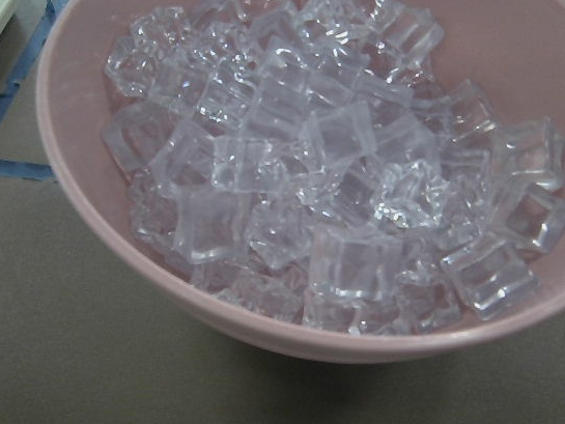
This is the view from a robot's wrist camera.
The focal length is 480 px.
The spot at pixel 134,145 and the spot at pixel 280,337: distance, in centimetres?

10.7 centimetres

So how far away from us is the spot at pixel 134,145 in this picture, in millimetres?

186 millimetres

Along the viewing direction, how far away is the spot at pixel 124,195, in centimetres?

18.0 centimetres

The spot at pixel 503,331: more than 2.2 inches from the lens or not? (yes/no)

yes

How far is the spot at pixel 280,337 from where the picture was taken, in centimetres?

11.4 centimetres

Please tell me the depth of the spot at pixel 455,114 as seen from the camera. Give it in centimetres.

22.0 centimetres

